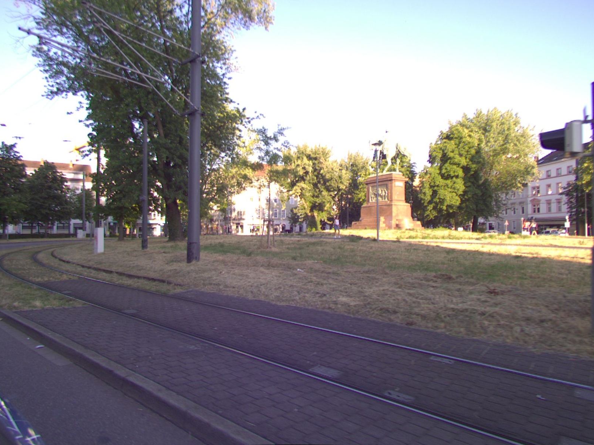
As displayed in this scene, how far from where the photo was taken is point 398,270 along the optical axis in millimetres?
9838

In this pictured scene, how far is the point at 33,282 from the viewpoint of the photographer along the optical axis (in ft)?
35.2

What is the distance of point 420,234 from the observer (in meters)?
30.7

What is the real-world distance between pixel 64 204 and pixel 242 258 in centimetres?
5812

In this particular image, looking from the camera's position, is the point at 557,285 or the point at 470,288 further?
the point at 557,285

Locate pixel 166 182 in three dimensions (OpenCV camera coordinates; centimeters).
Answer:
(-879, -260, 2490)

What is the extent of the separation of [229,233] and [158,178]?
16293 millimetres

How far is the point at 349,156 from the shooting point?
73823 millimetres

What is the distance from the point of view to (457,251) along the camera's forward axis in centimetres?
1557

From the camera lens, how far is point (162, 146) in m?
23.2

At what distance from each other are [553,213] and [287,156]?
266 ft

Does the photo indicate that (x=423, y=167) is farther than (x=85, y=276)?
Yes

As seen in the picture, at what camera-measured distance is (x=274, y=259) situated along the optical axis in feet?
43.1

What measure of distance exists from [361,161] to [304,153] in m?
11.8

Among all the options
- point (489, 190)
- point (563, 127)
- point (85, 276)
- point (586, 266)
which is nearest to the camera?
point (563, 127)

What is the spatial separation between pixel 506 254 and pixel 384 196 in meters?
25.0

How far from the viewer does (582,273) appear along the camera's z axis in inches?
350

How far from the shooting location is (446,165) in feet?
164

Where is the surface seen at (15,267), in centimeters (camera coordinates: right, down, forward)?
(-1159, 181, 1523)

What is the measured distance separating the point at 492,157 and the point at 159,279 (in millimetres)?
57070

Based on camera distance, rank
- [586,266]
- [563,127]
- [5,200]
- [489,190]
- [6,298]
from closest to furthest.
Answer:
1. [563,127]
2. [6,298]
3. [586,266]
4. [5,200]
5. [489,190]

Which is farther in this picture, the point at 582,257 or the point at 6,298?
the point at 582,257

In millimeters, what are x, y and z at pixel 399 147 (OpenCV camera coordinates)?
(10512, -7474, 37959)
